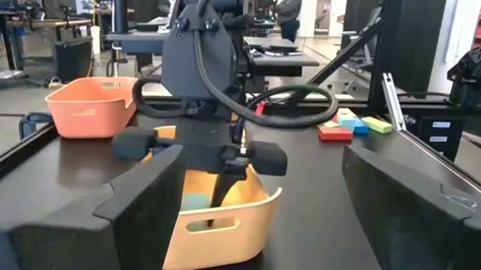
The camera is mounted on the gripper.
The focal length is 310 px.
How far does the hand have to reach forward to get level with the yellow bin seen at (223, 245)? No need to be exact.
Moving straight along its axis, the tool tip reaches the level of the yellow bin seen at (223, 245) after 0.12 m.
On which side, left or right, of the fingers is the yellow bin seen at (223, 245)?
Relative to my fingers, the yellow bin seen at (223, 245) is on my left.
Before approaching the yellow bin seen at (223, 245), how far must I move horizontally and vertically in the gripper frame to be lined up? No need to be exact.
Aligning the claw with the yellow bin seen at (223, 245) in the gripper's own frame takes 0.02 m to the left and 0.16 m down.
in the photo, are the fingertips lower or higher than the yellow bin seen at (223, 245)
In the photo, the fingertips appear higher than the yellow bin seen at (223, 245).
